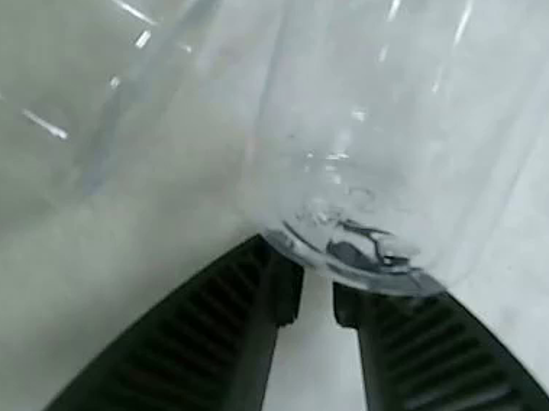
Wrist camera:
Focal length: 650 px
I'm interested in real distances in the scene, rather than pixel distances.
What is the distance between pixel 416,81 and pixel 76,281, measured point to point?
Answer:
79 millimeters
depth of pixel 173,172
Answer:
137 millimeters
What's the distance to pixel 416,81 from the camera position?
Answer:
133 millimeters
